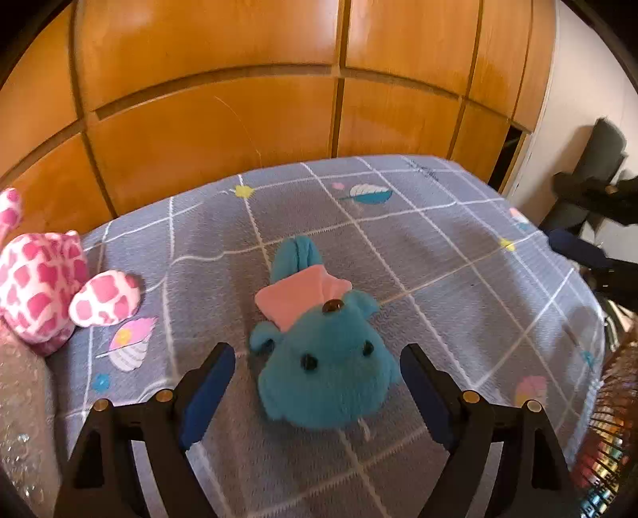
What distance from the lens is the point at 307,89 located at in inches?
11.66

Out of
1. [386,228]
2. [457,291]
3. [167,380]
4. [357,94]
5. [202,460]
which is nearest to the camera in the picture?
[202,460]

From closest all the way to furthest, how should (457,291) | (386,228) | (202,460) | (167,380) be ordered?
(202,460), (167,380), (457,291), (386,228)

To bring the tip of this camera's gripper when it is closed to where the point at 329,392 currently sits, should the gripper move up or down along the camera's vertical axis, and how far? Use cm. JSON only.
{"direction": "down", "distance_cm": 2.1}

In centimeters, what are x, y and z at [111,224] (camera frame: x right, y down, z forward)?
(-29.0, -7.5, 25.0)

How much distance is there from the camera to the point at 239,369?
15.5cm

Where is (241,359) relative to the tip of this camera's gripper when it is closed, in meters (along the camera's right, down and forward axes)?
(-0.053, 0.023, 0.030)

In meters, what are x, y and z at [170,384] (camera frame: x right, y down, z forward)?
(-0.102, 0.075, 0.137)

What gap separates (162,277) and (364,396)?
0.203 metres

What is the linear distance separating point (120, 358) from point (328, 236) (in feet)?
0.760

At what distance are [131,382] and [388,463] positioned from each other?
0.627 feet

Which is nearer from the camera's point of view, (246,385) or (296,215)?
(246,385)

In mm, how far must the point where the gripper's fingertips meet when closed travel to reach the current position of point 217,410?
83

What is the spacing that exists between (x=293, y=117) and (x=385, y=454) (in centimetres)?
42.5

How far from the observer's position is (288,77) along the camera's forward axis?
0.270 metres

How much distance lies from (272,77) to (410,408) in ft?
1.368

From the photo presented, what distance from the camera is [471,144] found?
1.809ft

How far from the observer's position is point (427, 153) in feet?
1.673

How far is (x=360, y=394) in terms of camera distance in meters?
0.112

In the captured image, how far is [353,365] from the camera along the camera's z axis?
0.114 m

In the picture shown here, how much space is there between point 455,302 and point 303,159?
333mm

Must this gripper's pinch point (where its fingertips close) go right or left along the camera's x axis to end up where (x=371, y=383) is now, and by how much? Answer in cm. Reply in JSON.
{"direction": "right", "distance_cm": 2.8}

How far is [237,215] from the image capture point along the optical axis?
263 millimetres

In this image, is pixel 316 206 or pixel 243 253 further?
pixel 316 206

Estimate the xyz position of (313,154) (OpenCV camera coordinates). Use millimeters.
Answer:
(-7, -216, 393)

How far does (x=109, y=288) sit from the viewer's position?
0.491 feet
